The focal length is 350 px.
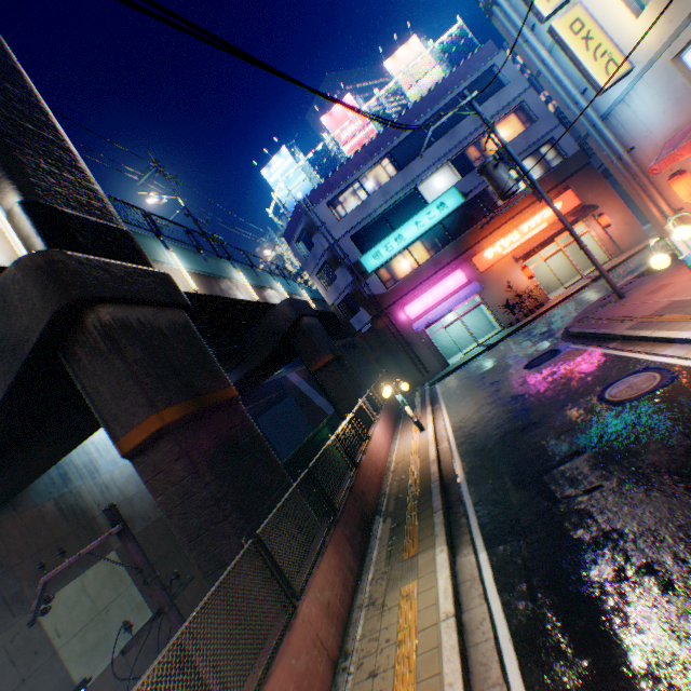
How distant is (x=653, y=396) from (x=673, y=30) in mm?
9041

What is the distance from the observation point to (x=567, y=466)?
20.8 ft

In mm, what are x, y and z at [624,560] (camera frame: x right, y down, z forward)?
(3307, 2552, 4094)

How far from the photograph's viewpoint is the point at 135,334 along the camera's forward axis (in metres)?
8.04

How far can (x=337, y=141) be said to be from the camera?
80.4 feet

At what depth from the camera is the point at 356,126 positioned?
24.2 meters

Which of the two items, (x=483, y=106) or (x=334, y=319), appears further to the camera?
(x=334, y=319)

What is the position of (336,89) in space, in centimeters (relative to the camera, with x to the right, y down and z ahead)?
(-192, -5353, 7212)

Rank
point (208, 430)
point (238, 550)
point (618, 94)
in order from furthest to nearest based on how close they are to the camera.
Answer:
point (618, 94), point (208, 430), point (238, 550)

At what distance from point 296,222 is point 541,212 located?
54.8 ft

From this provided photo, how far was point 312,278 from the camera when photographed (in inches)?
1095

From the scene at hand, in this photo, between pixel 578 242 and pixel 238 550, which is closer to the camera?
pixel 238 550

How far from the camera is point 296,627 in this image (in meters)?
4.86

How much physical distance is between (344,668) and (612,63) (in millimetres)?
15624

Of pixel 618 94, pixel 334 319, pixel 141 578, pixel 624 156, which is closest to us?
pixel 618 94

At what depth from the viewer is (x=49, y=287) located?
7074mm

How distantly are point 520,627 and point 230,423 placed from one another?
23.8ft

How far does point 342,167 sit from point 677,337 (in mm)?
22083

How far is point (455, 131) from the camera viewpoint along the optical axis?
22609 mm

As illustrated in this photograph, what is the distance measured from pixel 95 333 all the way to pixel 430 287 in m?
20.4

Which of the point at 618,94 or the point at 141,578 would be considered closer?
the point at 618,94

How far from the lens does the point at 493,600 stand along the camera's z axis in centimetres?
472

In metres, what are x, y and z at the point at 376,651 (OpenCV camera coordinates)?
(0.44, 4.35, 4.91)
